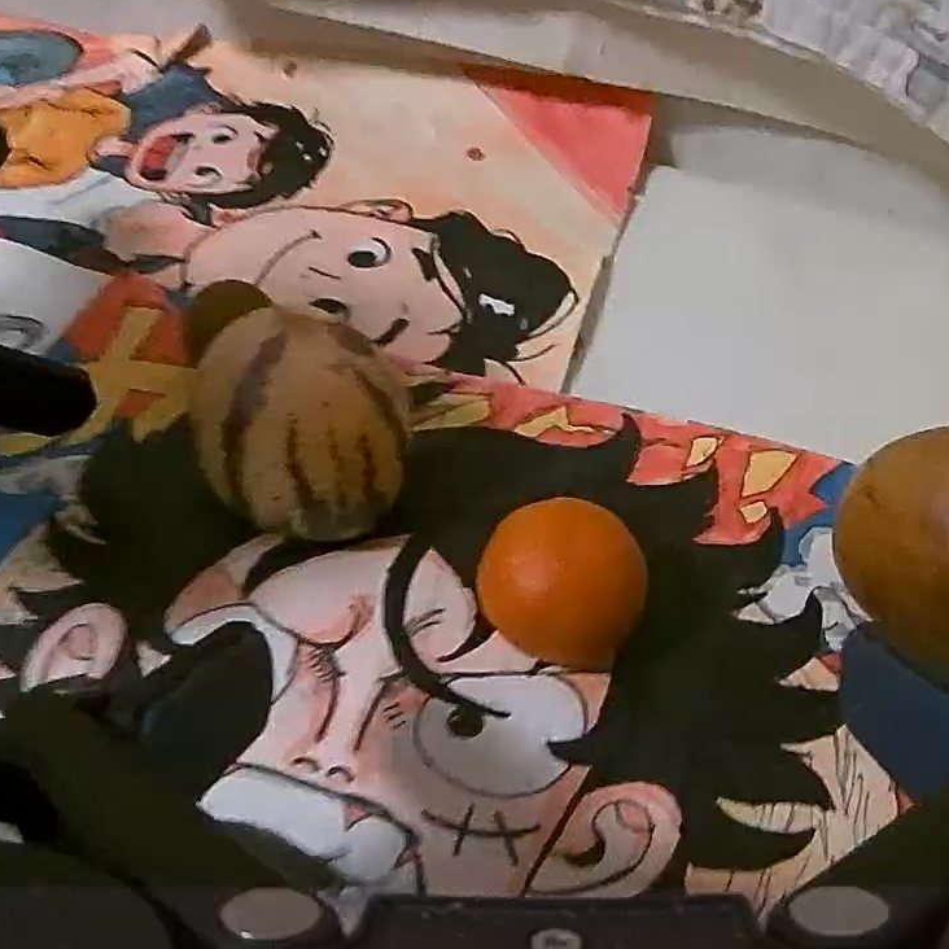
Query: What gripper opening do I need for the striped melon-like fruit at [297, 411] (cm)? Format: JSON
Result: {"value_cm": 4.7}
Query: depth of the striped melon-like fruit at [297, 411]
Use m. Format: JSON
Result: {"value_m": 0.189}
